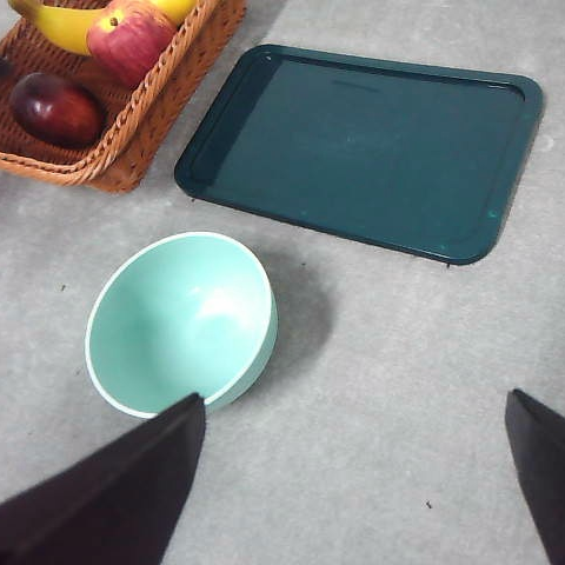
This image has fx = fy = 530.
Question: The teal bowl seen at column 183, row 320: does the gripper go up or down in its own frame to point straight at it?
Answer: down

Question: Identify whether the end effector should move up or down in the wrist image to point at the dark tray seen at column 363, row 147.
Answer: up

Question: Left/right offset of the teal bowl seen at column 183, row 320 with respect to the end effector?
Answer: 12.5 cm left

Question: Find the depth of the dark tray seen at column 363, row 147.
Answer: 41.4 cm

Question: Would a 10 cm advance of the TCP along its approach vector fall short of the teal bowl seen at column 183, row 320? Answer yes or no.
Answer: yes

